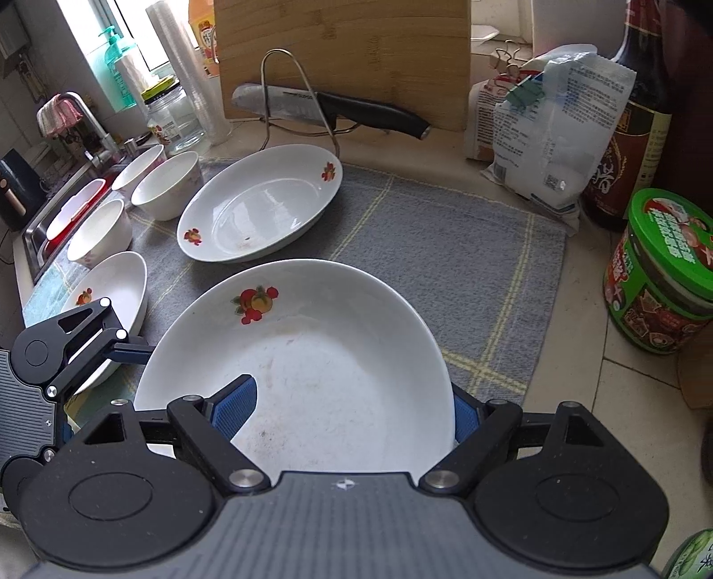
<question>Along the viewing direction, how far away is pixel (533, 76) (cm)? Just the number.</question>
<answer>18.3</answer>
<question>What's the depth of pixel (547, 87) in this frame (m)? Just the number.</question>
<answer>0.180</answer>
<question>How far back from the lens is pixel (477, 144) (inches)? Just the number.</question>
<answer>11.6</answer>
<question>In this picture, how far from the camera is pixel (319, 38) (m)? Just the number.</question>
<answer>0.271</answer>
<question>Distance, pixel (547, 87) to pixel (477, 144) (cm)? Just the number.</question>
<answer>11.7</answer>
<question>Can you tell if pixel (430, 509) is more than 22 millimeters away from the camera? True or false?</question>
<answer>true</answer>
